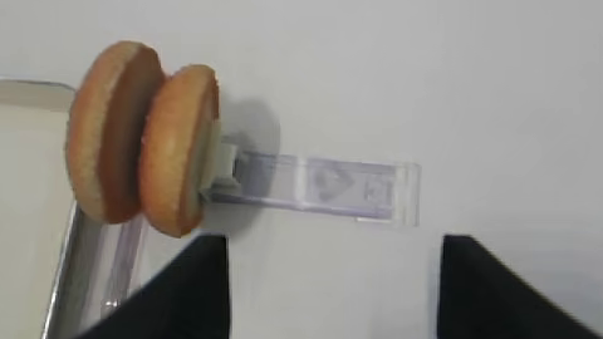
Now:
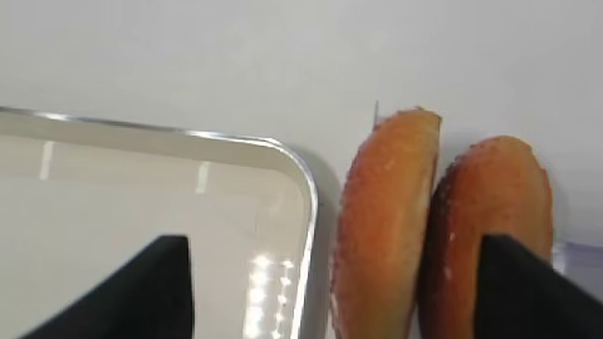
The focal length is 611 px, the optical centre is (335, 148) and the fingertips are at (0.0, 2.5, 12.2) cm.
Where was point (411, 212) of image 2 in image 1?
[102, 89]
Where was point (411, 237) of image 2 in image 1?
[99, 103]
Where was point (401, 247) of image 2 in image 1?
[94, 109]
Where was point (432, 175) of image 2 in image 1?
[125, 72]
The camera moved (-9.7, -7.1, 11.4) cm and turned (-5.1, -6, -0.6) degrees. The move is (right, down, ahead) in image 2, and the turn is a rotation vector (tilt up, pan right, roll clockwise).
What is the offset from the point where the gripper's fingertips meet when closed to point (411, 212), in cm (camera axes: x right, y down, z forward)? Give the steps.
Same point in image 1: (102, 89)
Lens distortion: small
Without the rotation = (102, 89) rotated by (5.1, 6, 0.6) degrees = (171, 34)
Disparity in x = 171 − 411 = -240 px
Pixels from centre = 171 − 335 = -164 px
Depth = (focal length × move right − pixels from centre × move ahead) / disparity = (611 × (-9.7) − (-164) × 11.4) / (-240) = (-5926.7 − (-1869.6)) / (-240) = -4057.1 / (-240) = 16.9 cm
Right of the camera = (x − centre x) × depth / focal length = (411 − 335) × 16.9 / 611 = 2.1 cm
Down from the camera = (y − centre y) × depth / focal length = (212 − 148) × 16.9 / 611 = 1.8 cm
From the fingertips = (right, down, depth) − fingertips = (2.1, 1.8, 16.9) − (0.0, 2.5, 12.2) = (2.1, -0.7, 4.7) cm
Is that point where the fingertips would close? no
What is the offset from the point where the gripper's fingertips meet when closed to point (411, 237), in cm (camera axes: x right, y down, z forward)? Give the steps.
Same point in image 1: (99, 103)
Lens distortion: small
Without the rotation = (99, 103) rotated by (5.1, 6, 0.6) degrees = (169, 48)
Disparity in x = 169 − 411 = -242 px
Pixels from centre = 169 − 335 = -166 px
Depth = (focal length × move right − pixels from centre × move ahead) / disparity = (611 × (-9.7) − (-166) × 11.4) / (-242) = (-5926.7 − (-1892.4)) / (-242) = -4034.3 / (-242) = 16.7 cm
Right of the camera = (x − centre x) × depth / focal length = (411 − 335) × 16.7 / 611 = 2.1 cm
Down from the camera = (y − centre y) × depth / focal length = (237 − 148) × 16.7 / 611 = 2.4 cm
From the fingertips = (right, down, depth) − fingertips = (2.1, 2.4, 16.7) − (0.0, 2.5, 12.2) = (2.1, -0.1, 4.5) cm
Is that point where the fingertips would close? no
